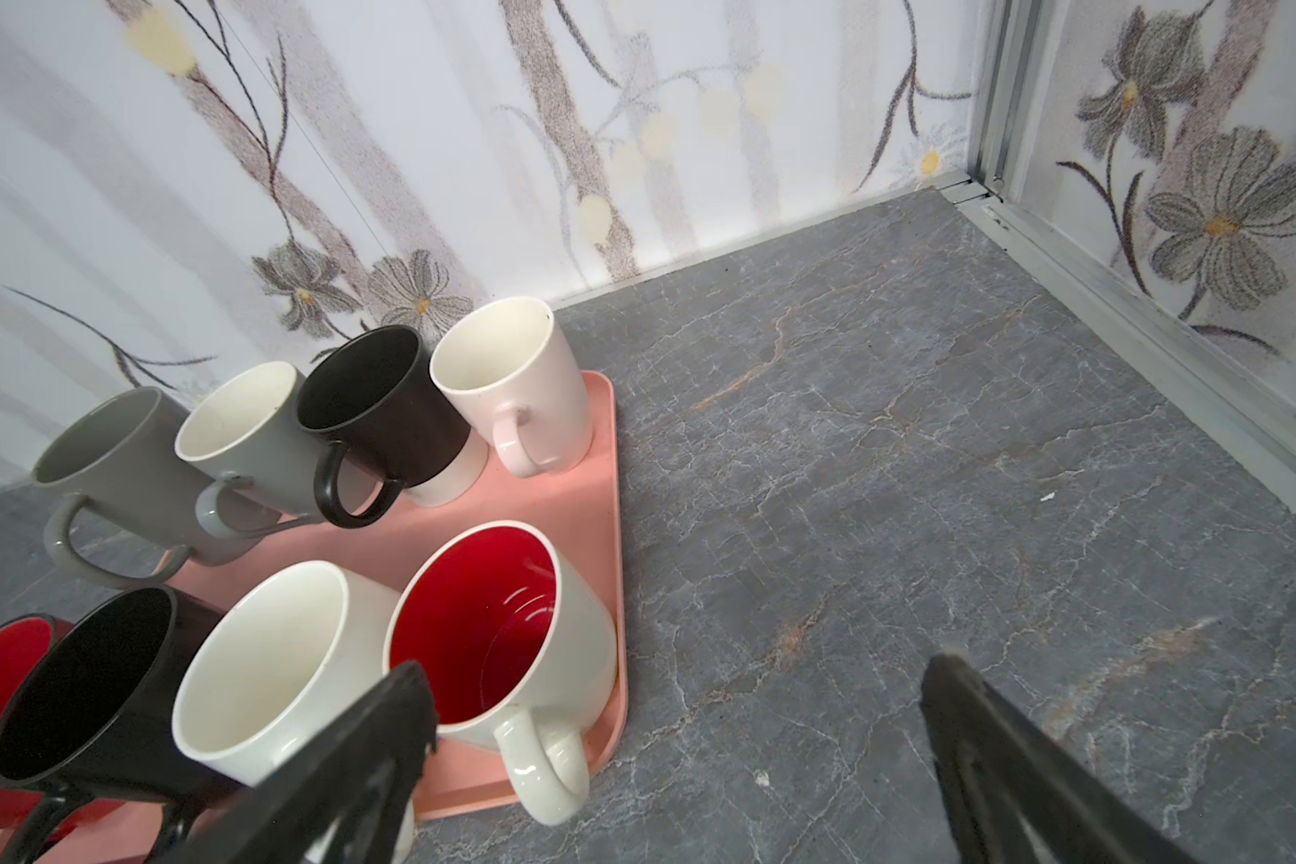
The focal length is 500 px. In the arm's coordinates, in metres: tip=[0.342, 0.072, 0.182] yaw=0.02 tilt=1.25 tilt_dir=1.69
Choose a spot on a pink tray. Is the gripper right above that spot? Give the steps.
Pink tray: at (565, 505)
Going straight down, the gripper lands at: (782, 817)
Error right in the picture ≈ -0.122 m
Error up in the picture ≈ 0.163 m
Picture right, in the arm's axes = (cos(yaw), sin(yaw)) = (cos(0.02), sin(0.02)) = (1.000, 0.020)
Picture up, in the arm's axes = (-sin(yaw), cos(yaw)) = (-0.020, 1.000)
Move = error right · picture right + error up · picture up = -0.122 · (1.000, 0.020) + 0.163 · (-0.020, 1.000) = (-0.125, 0.161) m
New position = tip + move = (0.342, 0.072) + (-0.125, 0.161) = (0.217, 0.233) m
Distance to move = √((-0.125)² + 0.161²) = 0.204 m
Lined up (within 0.02 m)? 0.204 ≥ 0.02, so no
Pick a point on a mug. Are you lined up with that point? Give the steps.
Mug: at (502, 621)
Going straight down, the gripper lands at: (782, 817)
Error right in the picture ≈ -0.140 m
Error up in the picture ≈ 0.085 m
Picture right, in the arm's axes = (cos(yaw), sin(yaw)) = (cos(0.02), sin(0.02)) = (1.000, 0.020)
Picture up, in the arm's axes = (-sin(yaw), cos(yaw)) = (-0.020, 1.000)
Move = error right · picture right + error up · picture up = -0.140 · (1.000, 0.020) + 0.085 · (-0.020, 1.000) = (-0.142, 0.082) m
New position = tip + move = (0.342, 0.072) + (-0.142, 0.082) = (0.200, 0.154) m
Distance to move = √((-0.142)² + 0.082²) = 0.164 m
Lined up (within 0.02 m)? 0.164 ≥ 0.02, so no
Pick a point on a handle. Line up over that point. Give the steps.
Handle: at (550, 795)
Going straight down, the gripper lands at: (782, 817)
Error right in the picture ≈ -0.081 m
Error up in the picture ≈ 0.003 m
Picture right, in the arm's axes = (cos(yaw), sin(yaw)) = (cos(0.02), sin(0.02)) = (1.000, 0.020)
Picture up, in the arm's axes = (-sin(yaw), cos(yaw)) = (-0.020, 1.000)
Move = error right · picture right + error up · picture up = -0.081 · (1.000, 0.020) + 0.003 · (-0.020, 1.000) = (-0.081, 0.001) m
New position = tip + move = (0.342, 0.072) + (-0.081, 0.001) = (0.261, 0.073) m
Distance to move = √((-0.081)² + 0.001²) = 0.081 m
Lined up already (within 0.02 m)? 0.081 ≥ 0.02, so no
